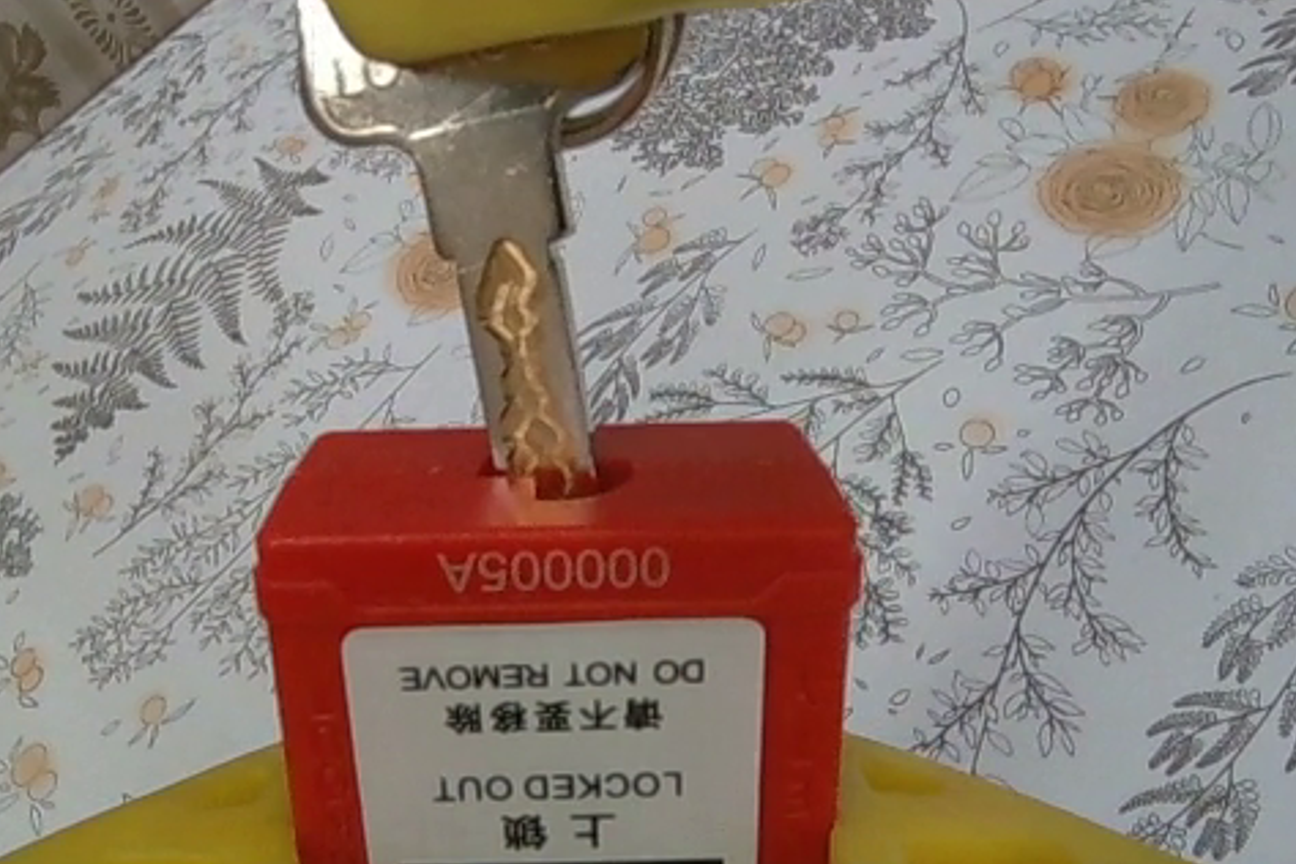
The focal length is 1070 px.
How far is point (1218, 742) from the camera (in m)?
0.232
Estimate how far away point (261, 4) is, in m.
0.549
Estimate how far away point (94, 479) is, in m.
0.386
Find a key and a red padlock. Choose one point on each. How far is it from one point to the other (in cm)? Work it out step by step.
Key: at (485, 140), depth ≈ 6.8 cm
Red padlock: at (564, 714), depth ≈ 6.9 cm
Gap in the image plane ≈ 3.7 cm
Depth gap = 6.9 - 6.8 = 0.1 cm
Total distance = √(gap in the image plane² + depth gap²) = √(3.7² + 0.1²) = 3.7 cm
